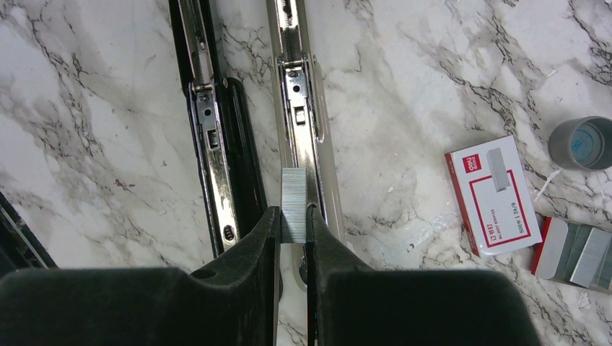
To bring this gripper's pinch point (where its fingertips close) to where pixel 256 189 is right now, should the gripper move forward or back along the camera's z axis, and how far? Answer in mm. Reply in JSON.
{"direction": "forward", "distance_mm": 51}

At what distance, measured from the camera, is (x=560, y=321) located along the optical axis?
201 millimetres

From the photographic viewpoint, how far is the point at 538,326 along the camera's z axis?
202 mm

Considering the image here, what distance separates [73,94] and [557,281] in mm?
340

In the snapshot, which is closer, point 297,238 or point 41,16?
point 297,238

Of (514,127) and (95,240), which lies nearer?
(514,127)

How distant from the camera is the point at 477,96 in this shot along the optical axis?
19.8 cm

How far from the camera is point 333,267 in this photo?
80mm

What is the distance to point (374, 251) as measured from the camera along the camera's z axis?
0.207m

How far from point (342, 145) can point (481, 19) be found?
118 millimetres

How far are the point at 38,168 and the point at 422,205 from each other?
26.6 cm

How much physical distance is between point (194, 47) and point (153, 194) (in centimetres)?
10.2

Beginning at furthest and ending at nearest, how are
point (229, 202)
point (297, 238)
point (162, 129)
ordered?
point (162, 129) → point (229, 202) → point (297, 238)

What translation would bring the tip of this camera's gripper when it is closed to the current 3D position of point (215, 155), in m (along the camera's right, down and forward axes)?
(-0.049, -0.030, 0.033)

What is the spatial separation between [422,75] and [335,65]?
2.20 inches

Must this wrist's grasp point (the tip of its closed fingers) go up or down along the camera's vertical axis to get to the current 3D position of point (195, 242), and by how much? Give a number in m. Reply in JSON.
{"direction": "down", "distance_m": 0.028}

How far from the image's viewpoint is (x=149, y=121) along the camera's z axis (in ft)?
0.696

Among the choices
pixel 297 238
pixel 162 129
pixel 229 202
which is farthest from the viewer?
pixel 162 129

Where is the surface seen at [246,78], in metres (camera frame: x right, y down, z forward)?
(-0.041, -0.063, 0.207)

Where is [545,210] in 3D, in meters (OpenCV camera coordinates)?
(0.153, 0.023, 0.199)

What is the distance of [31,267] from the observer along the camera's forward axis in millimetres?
227

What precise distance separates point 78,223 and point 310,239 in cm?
20.1

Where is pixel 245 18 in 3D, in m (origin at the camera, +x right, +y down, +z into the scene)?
(-0.041, -0.103, 0.205)

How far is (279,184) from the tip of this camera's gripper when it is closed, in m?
0.062

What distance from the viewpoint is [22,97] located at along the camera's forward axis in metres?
0.217

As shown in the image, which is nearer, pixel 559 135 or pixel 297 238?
pixel 297 238

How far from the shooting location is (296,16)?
0.593 ft
